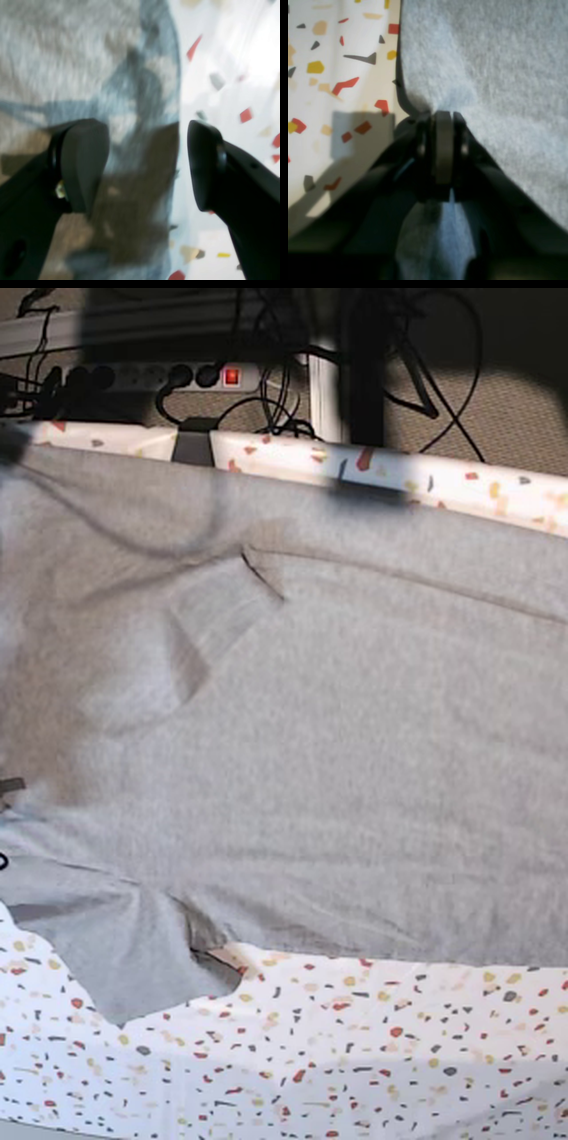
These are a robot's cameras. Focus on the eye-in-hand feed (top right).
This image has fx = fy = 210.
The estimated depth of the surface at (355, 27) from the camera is 16 cm.
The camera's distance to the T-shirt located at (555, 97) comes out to 14 cm.
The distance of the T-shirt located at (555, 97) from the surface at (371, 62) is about 13 cm.
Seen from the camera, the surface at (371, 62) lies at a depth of 16 cm.
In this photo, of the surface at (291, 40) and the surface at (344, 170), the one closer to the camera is the surface at (344, 170).
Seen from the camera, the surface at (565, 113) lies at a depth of 14 cm.
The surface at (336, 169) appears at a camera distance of 13 cm.
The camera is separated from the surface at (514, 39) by 15 cm.
